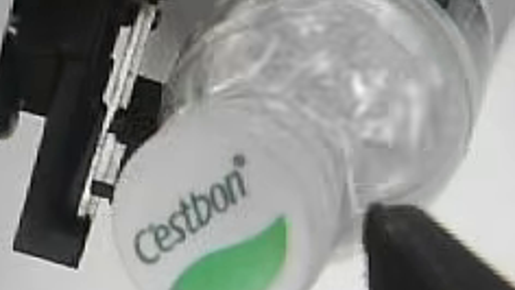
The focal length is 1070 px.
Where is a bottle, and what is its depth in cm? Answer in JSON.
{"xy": [324, 97], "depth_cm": 19.3}
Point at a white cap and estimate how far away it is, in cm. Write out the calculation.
Position in the image: (228, 201)
Edges: (136, 153), (314, 279)
Size in pixels = √((314 - 136)² + (279 - 153)²) = 218 px
Physical size ≈ 3.1 cm
Depth = focal length × physical size / size in pixels = 1070 × 3.1 / 218 = 15.2 cm
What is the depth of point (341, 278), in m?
0.333
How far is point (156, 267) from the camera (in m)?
0.160
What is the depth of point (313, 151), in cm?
16.2
